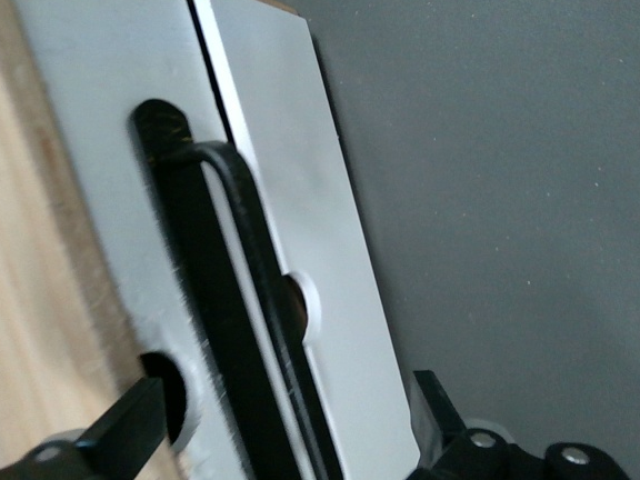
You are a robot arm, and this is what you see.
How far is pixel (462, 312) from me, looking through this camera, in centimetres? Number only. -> 29.7
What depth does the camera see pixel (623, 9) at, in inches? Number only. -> 8.6
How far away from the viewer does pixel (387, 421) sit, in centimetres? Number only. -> 28.4
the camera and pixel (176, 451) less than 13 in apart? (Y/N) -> Y
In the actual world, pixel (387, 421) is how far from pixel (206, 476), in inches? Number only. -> 6.0
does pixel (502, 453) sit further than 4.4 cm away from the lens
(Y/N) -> Y
